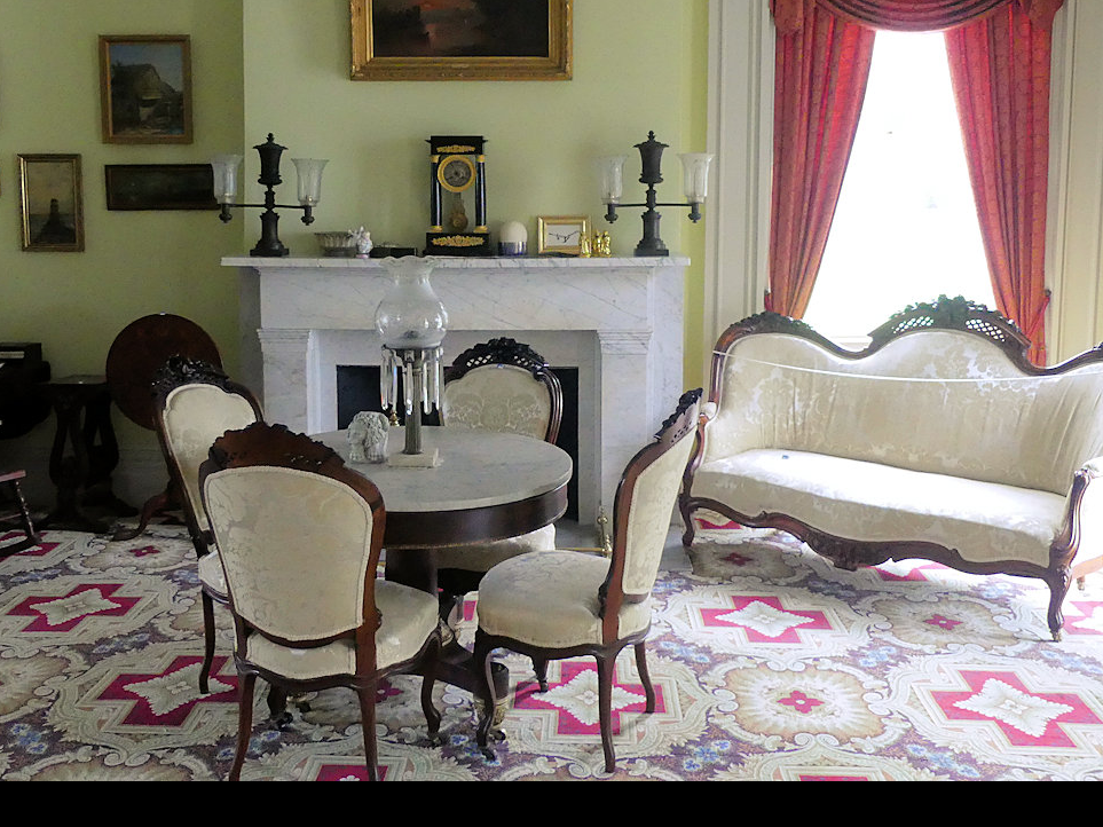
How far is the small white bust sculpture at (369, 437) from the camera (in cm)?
344.9
